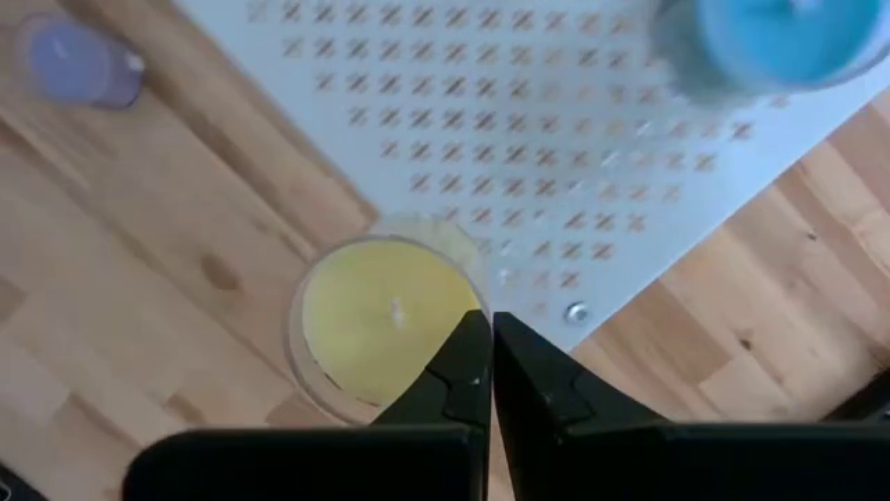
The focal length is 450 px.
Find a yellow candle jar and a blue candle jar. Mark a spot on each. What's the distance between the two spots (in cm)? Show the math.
Yellow candle jar: pixel (387, 292), depth ≈ 12.5 cm
Blue candle jar: pixel (746, 48), depth ≈ 11.7 cm
Gap in the image plane ≈ 11.5 cm
Depth gap = 12.5 - 11.7 = 0.8 cm
Total distance = sqrt(gap in the image plane^2 + depth gap^2) = sqrt(11.5^2 + 0.8^2) = 11.5 cm
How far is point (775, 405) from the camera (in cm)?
34.7
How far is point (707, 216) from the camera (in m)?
0.164
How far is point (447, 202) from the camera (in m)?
0.165
